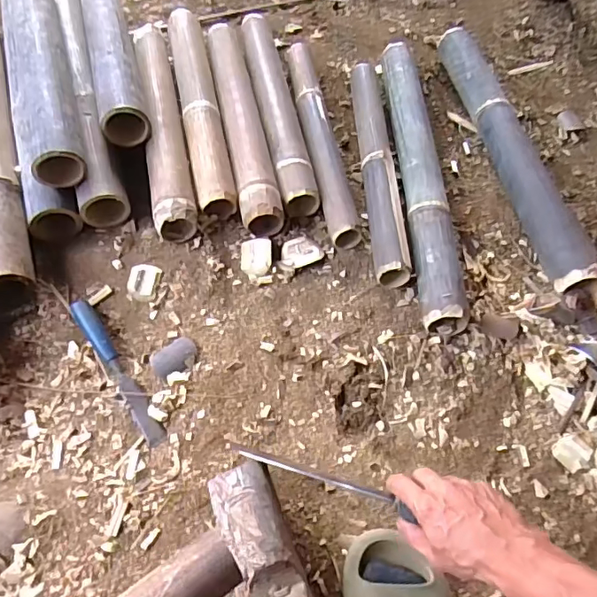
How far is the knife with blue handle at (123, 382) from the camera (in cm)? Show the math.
Edges: (76, 300), (160, 443)
Physical size ≈ 21.8 cm
Size in the image = √((160 - 76)² + (443 - 300)²) = 166 px
Focal length ≈ 530 px
Depth = focal length · physical size / size in the image = 530 · 21.8 / 166 = 69.6 cm
